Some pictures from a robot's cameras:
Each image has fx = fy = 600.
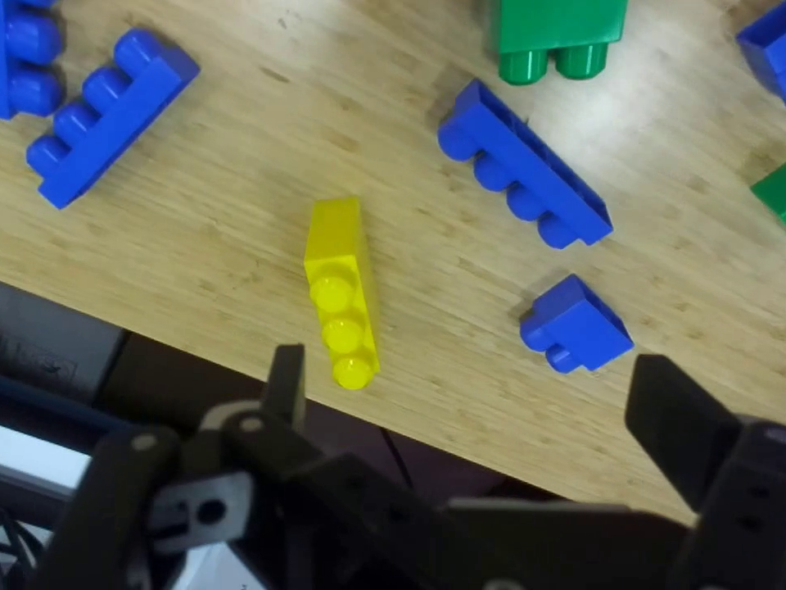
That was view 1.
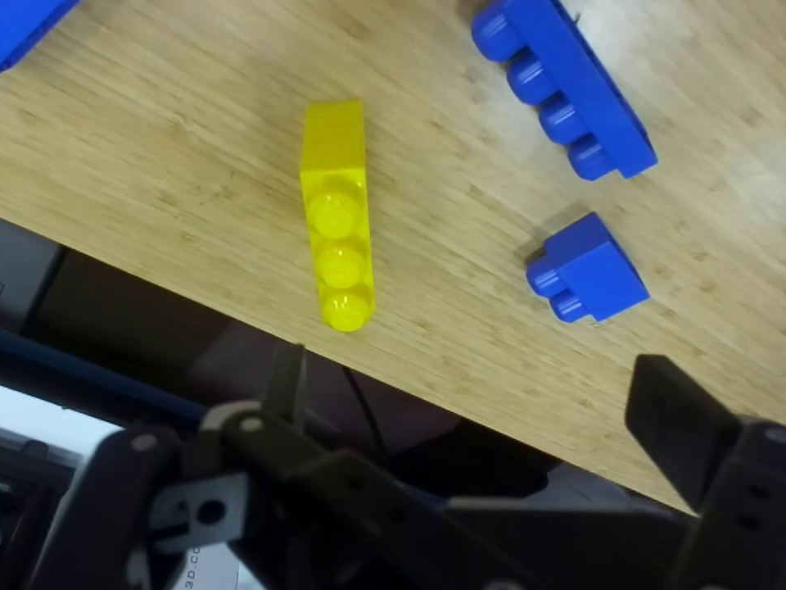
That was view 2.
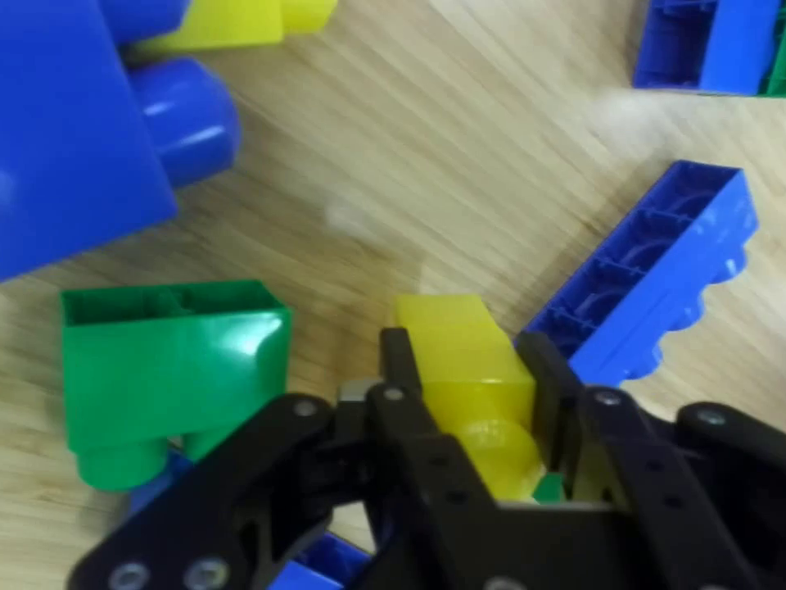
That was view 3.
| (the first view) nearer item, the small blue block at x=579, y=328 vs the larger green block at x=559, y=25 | The larger green block |
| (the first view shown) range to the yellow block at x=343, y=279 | 34.1 centimetres |
